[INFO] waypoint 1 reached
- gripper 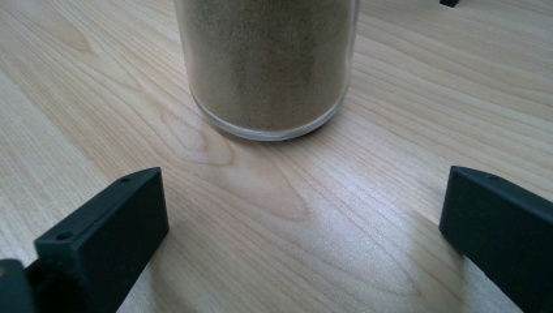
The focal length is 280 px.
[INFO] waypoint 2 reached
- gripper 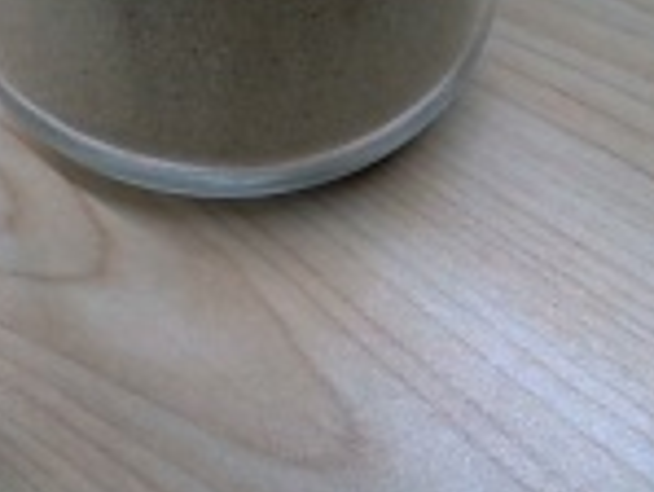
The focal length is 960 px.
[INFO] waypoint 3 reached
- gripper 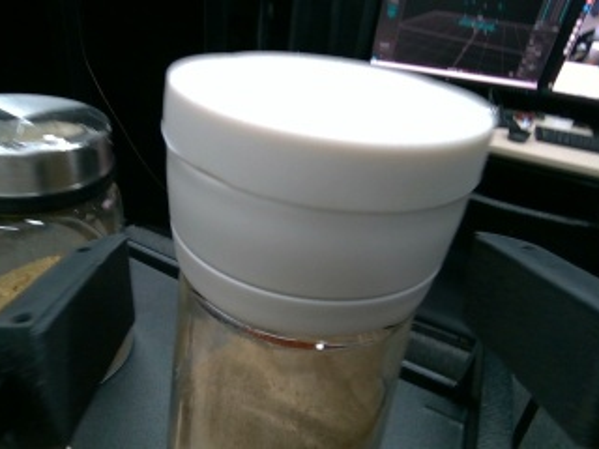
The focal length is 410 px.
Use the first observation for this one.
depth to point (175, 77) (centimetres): 13
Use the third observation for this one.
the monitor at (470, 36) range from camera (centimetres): 158
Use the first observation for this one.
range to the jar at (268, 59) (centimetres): 8
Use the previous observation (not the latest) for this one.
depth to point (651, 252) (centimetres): 11
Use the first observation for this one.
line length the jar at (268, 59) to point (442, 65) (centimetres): 10
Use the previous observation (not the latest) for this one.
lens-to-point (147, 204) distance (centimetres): 10
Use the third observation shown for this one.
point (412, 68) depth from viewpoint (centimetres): 168
